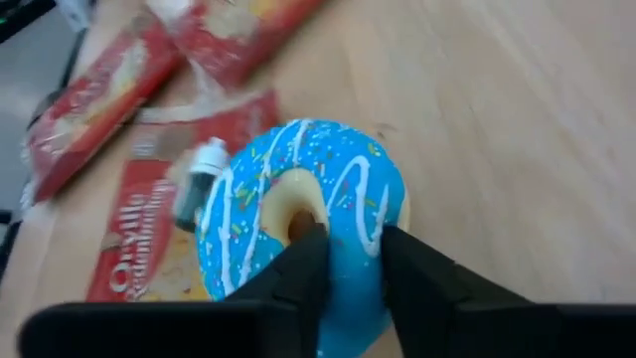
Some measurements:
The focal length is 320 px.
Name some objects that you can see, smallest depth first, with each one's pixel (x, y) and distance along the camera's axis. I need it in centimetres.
- small bottle with white cap: [210, 159]; 15.1 cm
- red popcorn packet: [144, 257]; 15.5 cm
- red popcorn packet: [229, 39]; 20.2 cm
- red popcorn packet: [141, 57]; 24.4 cm

